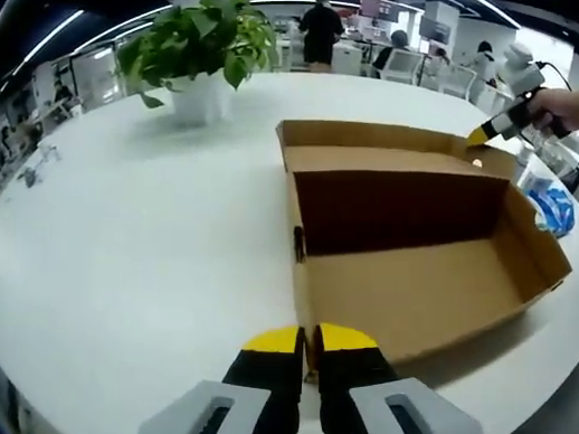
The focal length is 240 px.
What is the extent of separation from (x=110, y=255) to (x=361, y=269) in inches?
12.09

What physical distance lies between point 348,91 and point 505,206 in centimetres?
63.7

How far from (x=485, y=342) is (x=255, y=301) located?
244 mm

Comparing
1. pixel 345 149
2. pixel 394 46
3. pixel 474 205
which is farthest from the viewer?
pixel 394 46

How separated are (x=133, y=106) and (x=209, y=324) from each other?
3.006 ft

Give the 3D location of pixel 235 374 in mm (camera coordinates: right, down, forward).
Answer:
(-20, 54, 68)

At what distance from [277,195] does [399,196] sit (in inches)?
6.29

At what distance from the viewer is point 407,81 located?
219.0cm

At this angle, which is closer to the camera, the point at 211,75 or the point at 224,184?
the point at 224,184

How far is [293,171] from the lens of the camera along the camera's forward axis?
0.190m

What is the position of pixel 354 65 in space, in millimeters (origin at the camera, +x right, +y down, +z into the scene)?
(788, -1942, 2482)

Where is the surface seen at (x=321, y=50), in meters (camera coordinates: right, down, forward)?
(0.315, -1.882, 2.179)

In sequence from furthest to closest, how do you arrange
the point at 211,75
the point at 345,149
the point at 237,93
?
the point at 237,93 → the point at 211,75 → the point at 345,149

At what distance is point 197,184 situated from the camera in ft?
1.095

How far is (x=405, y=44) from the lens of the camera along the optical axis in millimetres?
1789

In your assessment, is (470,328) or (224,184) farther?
(224,184)

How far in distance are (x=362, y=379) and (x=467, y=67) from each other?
3.875m

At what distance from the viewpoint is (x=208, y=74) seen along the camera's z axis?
391 millimetres

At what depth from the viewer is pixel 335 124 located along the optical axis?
12.66 inches

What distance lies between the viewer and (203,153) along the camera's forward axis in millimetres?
396

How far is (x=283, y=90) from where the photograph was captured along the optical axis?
67.1 centimetres

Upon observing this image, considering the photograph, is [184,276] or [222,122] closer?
[184,276]

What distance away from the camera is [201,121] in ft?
1.583
